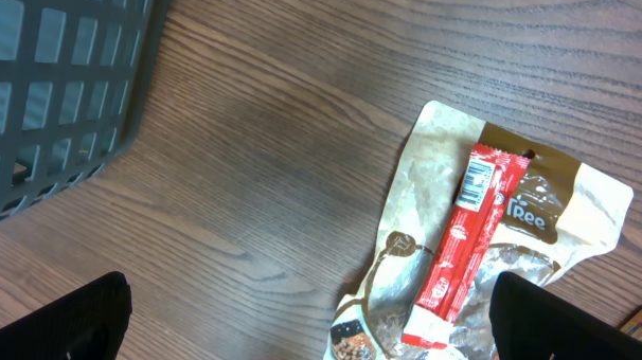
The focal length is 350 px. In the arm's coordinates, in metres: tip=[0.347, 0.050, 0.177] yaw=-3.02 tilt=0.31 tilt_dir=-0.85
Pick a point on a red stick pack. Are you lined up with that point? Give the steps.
Red stick pack: at (497, 167)
Where the gripper would land: (345, 168)
Error right in the image: about 0.097 m
Error up in the image: about 0.012 m
Image right, in the arm's axes = (cos(yaw), sin(yaw)) = (cos(-3.02), sin(-3.02)) = (-0.993, -0.121)
Image up, in the arm's axes = (-sin(yaw), cos(yaw)) = (0.121, -0.993)
Move = error right * image right + error up * image up = 0.097 * (-0.993, -0.121) + 0.012 * (0.121, -0.993) = (-0.095, -0.024) m
Goal = tip + move = (0.347, 0.050) + (-0.095, -0.024) = (0.252, 0.026) m
Length of the move = sqrt((-0.095)^2 + (-0.024)^2) = 0.098 m
Lined up (within 0.02 m)? 0.098 >= 0.02, so no
